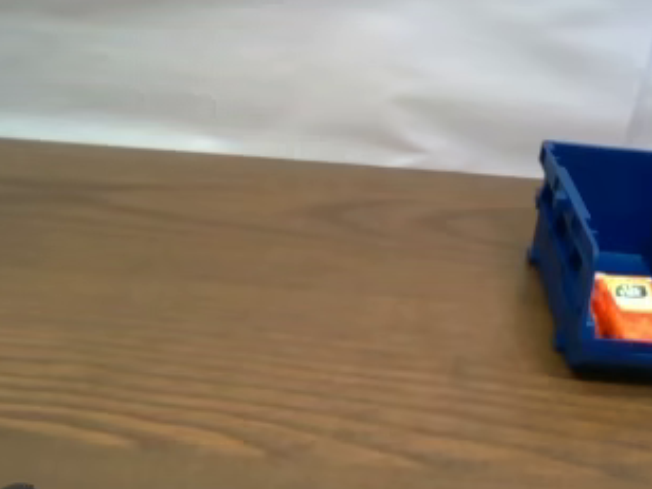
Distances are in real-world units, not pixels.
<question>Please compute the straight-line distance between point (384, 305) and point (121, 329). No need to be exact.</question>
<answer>About 158 mm.</answer>
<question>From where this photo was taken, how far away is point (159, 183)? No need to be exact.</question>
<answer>About 573 mm.</answer>
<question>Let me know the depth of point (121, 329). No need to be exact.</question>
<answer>About 402 mm.</answer>
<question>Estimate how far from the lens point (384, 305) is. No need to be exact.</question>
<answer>About 432 mm.</answer>
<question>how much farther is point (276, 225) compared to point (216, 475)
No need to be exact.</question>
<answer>About 208 mm.</answer>
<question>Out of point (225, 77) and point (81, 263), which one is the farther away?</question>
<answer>Point (225, 77).</answer>
